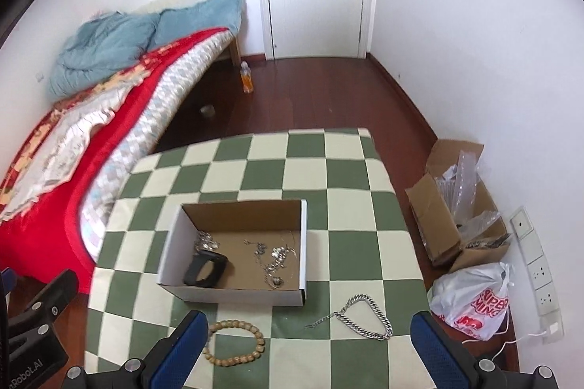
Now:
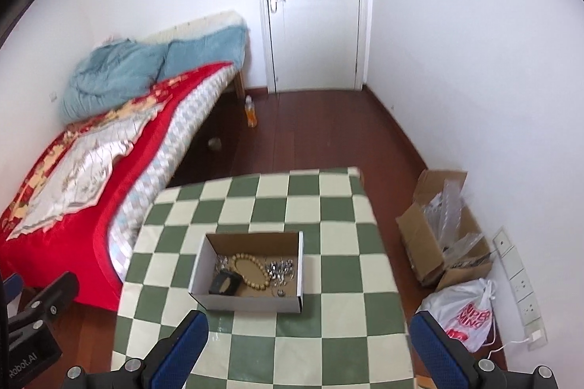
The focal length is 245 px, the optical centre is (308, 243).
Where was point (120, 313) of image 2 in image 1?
[90, 305]
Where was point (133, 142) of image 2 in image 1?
[114, 110]
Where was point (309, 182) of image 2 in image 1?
[312, 142]
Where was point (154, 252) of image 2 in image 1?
[128, 230]
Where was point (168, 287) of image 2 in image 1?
[141, 274]
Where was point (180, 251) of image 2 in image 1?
[156, 227]
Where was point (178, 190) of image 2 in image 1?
[158, 156]
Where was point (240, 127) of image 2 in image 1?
[235, 95]
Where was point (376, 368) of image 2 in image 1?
[397, 377]
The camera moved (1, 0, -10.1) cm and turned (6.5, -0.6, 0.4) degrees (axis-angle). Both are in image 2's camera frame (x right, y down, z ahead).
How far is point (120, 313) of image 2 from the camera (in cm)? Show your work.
Match in image 1: (90, 305)
Lens distortion: too large to triangulate
Depth ≈ 38.9 cm
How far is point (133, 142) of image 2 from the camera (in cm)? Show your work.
Match in image 1: (114, 110)
Lens distortion: too large to triangulate
Depth ≈ 70.7 cm
